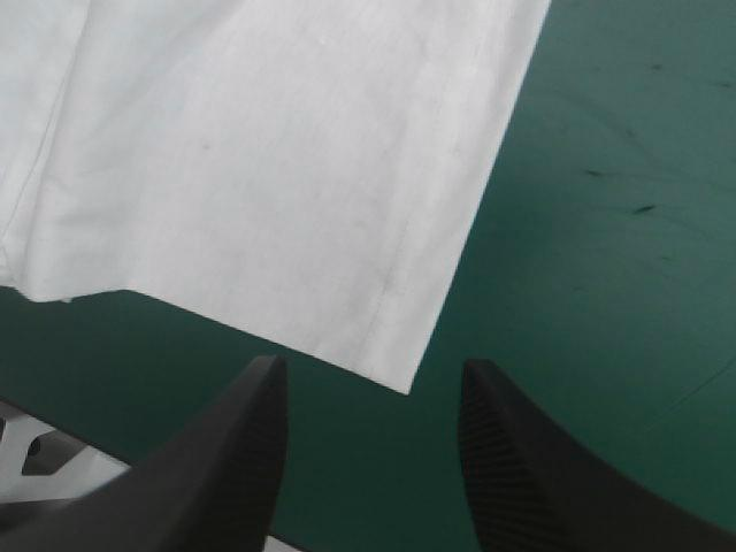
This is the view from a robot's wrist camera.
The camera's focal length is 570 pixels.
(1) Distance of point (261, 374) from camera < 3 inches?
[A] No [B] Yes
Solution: [A] No
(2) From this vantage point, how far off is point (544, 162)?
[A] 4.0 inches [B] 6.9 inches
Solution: [B] 6.9 inches
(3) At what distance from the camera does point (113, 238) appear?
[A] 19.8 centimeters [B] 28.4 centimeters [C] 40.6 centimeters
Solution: [A] 19.8 centimeters
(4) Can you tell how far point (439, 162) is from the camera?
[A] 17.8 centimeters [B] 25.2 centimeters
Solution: [A] 17.8 centimeters
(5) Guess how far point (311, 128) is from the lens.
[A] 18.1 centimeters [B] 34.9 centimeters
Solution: [A] 18.1 centimeters
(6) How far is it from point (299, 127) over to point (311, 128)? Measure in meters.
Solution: 0.004 meters.
